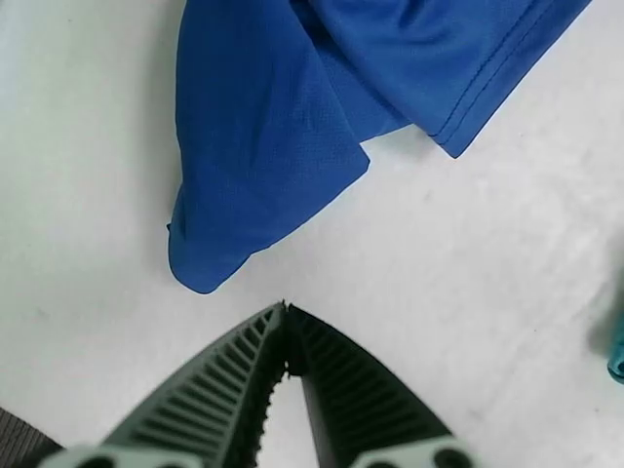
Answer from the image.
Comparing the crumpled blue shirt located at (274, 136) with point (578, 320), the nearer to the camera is the crumpled blue shirt located at (274, 136).
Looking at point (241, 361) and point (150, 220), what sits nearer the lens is point (241, 361).
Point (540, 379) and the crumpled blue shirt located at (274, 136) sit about 18.2 centimetres from each other.
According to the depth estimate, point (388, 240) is 23.1 centimetres from the camera.
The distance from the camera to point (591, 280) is 21.9 centimetres.
